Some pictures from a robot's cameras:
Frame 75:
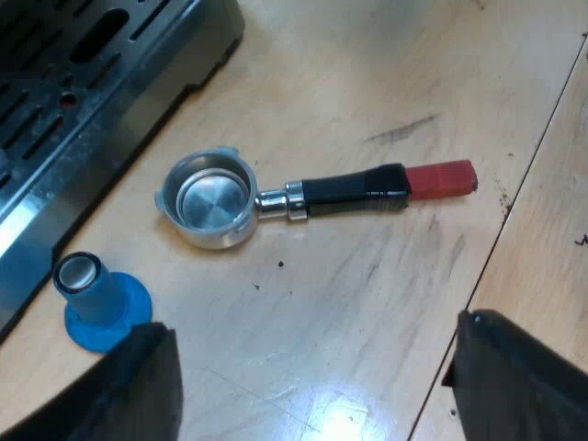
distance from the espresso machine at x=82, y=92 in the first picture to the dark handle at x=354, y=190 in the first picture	185 millimetres
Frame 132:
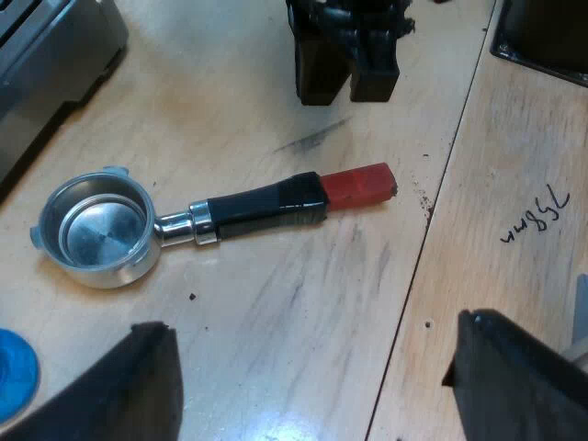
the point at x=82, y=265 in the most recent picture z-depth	302 millimetres
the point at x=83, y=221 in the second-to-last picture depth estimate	377 millimetres
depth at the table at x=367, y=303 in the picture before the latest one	359 millimetres
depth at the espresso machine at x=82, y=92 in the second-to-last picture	357 millimetres
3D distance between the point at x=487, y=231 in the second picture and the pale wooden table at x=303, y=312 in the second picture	138 millimetres
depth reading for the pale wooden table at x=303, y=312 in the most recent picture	328 millimetres
